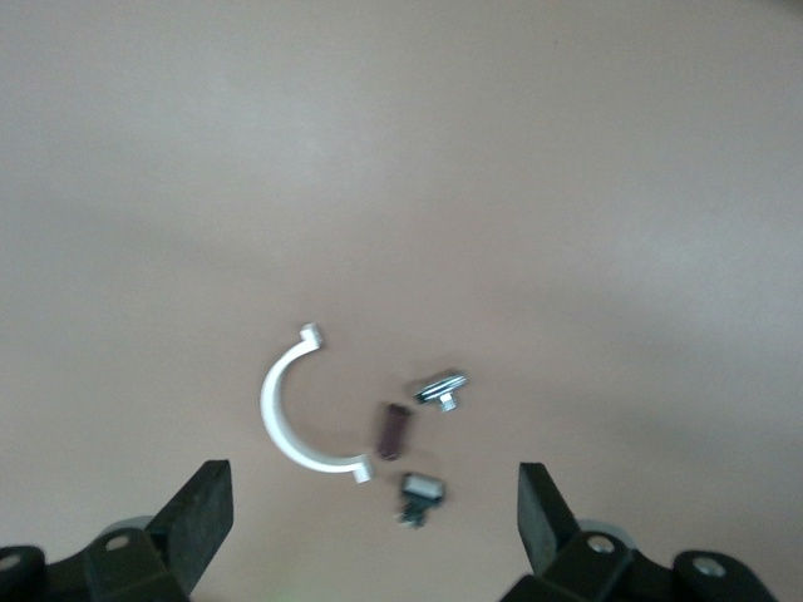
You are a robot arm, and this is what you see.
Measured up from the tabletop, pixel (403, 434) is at 0.8 inches.
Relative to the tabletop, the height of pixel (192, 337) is 0.0 inches.
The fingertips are 15.8 inches off the tabletop.
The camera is 21.7 inches above the tabletop.
